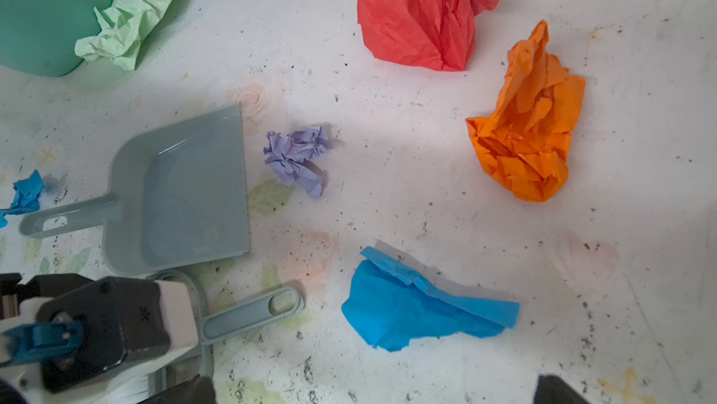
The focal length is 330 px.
> How far ahead of the fingertips, along the approach axis, is the dustpan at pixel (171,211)? Measure in centimetres.
19.3 cm
> Estimate the distance between the fingertips and the lilac scrap at pixel (288,150). Measure in centimetres.
18.1 cm
> How far apart sideways are the gripper tips and the dustpan, and in what direction? Measure in centimetres.
Left: 17.4 cm
